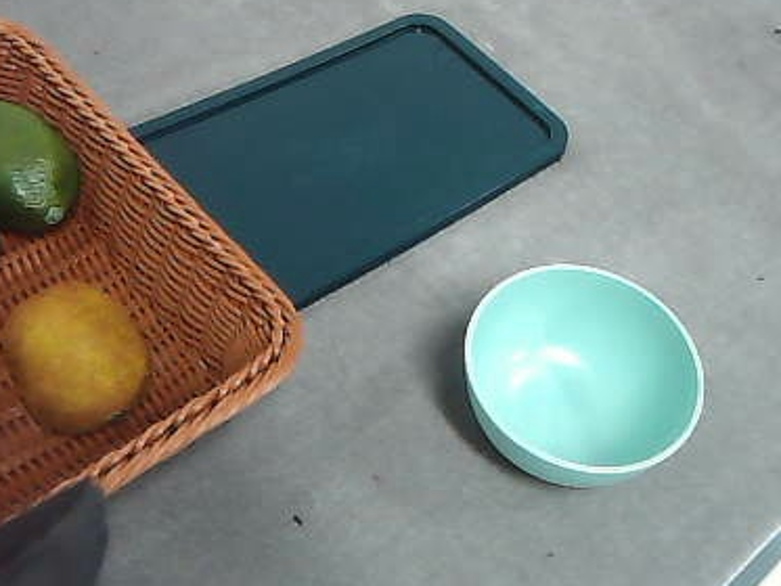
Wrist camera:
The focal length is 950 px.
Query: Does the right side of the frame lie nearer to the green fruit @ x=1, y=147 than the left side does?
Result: no
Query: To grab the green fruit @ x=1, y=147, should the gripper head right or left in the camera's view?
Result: left
